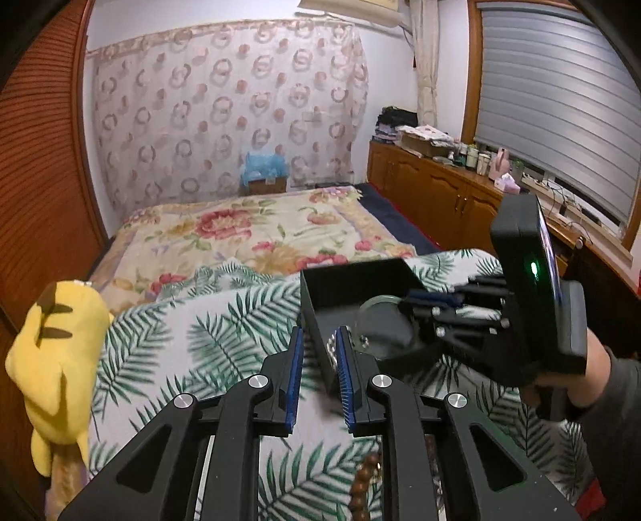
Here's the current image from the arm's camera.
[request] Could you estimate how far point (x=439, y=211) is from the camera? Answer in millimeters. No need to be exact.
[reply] about 1499 mm
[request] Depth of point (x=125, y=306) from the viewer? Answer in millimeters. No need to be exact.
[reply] about 556 mm
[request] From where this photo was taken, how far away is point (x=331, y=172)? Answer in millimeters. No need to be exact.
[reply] about 2061 mm
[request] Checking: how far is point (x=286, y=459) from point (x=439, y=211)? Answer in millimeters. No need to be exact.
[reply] about 1676 mm
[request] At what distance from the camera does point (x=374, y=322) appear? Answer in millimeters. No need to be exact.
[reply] about 276 mm
